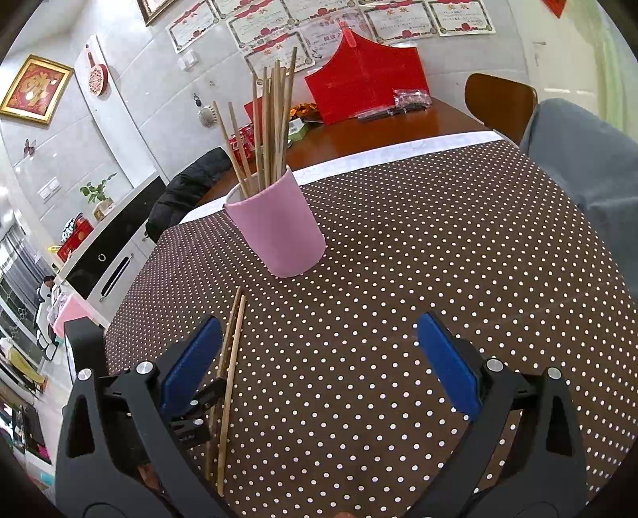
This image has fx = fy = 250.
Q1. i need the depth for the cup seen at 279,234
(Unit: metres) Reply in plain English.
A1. Looking through the camera, the cup seen at 279,234 is about 0.250 metres away.

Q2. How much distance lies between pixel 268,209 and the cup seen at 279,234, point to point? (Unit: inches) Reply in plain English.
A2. Measured point to point, pixel 268,209 and the cup seen at 279,234 are 1.2 inches apart.

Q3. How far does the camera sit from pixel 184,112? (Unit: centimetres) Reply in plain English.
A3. Pixel 184,112 has a depth from the camera of 100.4 centimetres.

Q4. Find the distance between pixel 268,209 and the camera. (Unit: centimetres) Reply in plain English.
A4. From the lens, pixel 268,209 is about 23.3 centimetres away.

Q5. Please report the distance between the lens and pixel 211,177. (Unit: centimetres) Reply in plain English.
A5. Pixel 211,177 sits 85.0 centimetres from the camera.

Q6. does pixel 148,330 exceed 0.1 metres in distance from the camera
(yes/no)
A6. Yes

